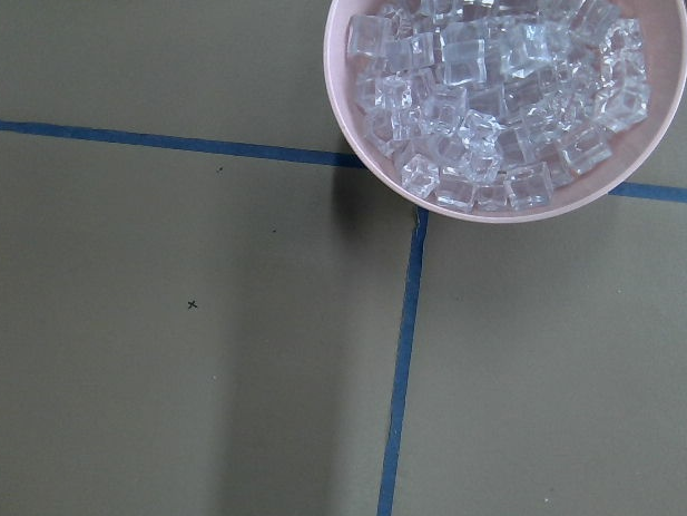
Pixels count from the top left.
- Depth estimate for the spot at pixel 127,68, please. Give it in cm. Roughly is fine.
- Around 42 centimetres
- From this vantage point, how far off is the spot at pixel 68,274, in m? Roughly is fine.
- Around 0.42 metres
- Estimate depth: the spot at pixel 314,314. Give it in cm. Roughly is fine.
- Around 40 centimetres
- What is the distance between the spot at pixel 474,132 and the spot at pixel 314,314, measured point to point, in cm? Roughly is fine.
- Around 18 centimetres
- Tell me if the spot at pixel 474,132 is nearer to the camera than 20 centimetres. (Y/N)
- N
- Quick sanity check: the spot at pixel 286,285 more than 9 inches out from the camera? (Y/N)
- Y
